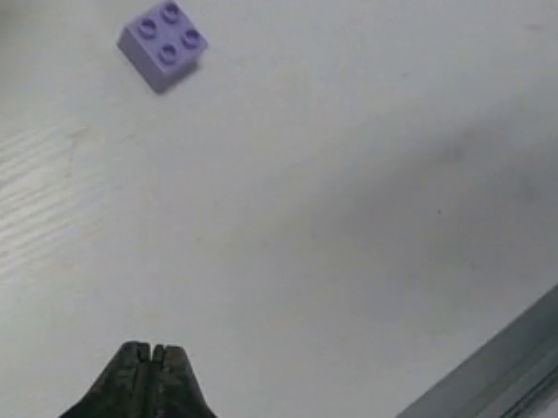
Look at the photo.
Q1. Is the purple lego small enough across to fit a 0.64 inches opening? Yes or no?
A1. no

